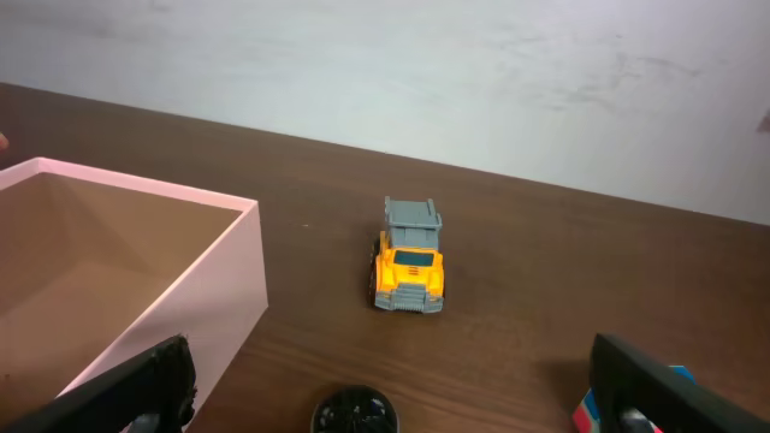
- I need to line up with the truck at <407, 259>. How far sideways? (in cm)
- right 2.0 cm
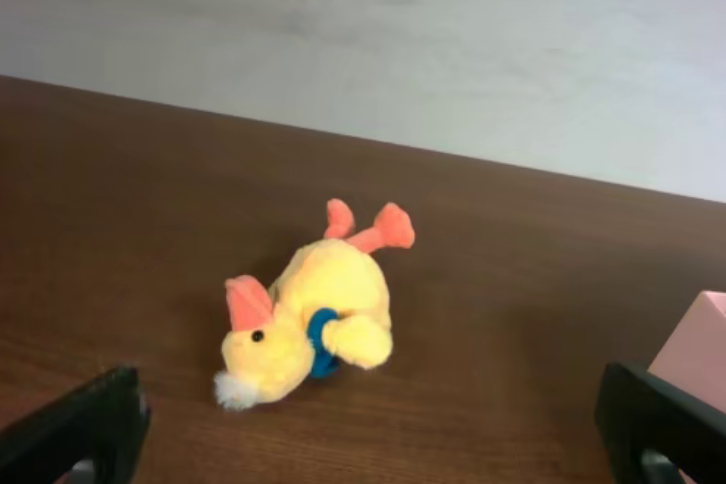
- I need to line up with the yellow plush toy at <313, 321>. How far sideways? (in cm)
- left 3.5 cm
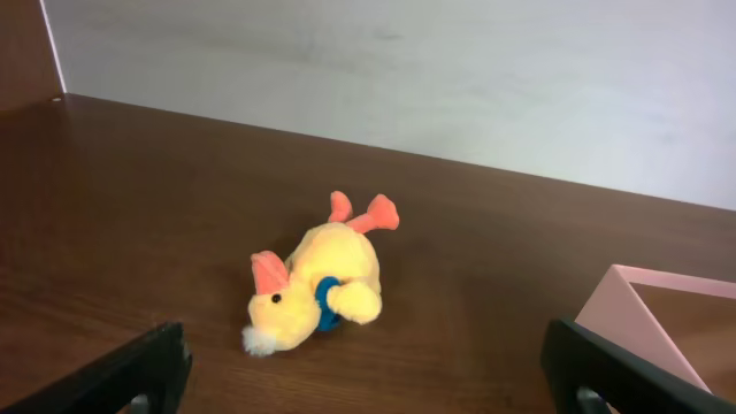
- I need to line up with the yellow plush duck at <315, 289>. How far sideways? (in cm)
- left 3.9 cm
